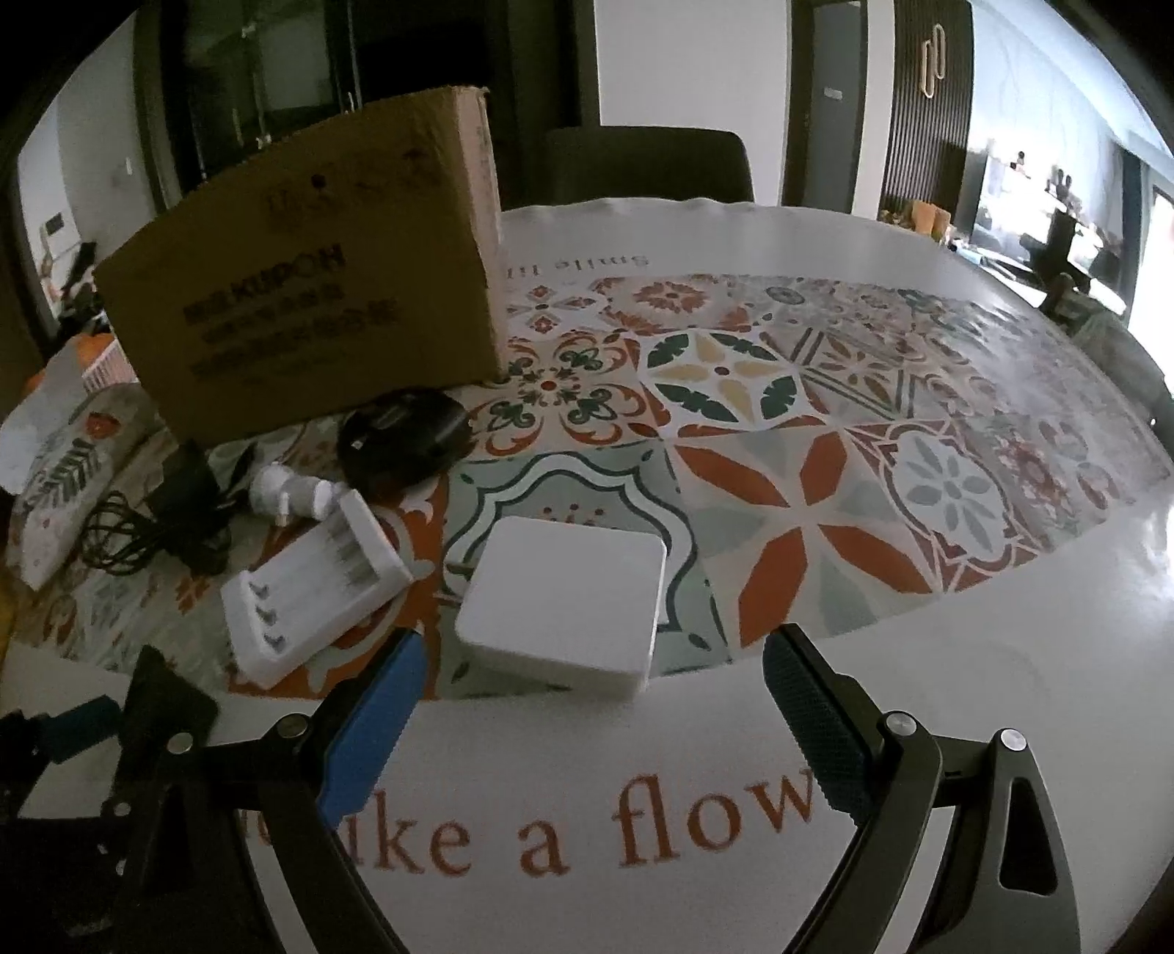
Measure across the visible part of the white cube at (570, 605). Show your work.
True span ≈ 5.3 cm
Opposite edges: (466, 591), (657, 617)
Span in the image = √((657 - 466)² + (617 - 591)²) = 193 px
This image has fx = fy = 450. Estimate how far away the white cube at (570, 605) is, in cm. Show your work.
Distance = focal length × true span / span in the image = 450 × 5.3 / 193 = 12.4 cm
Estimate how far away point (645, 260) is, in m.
0.340
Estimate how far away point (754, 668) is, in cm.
12.7
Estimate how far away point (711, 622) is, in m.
0.138
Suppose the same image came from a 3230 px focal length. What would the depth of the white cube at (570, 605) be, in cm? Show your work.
Distance = focal length × true span / span in the image = 3230 × 5.3 / 193 = 88.7 cm
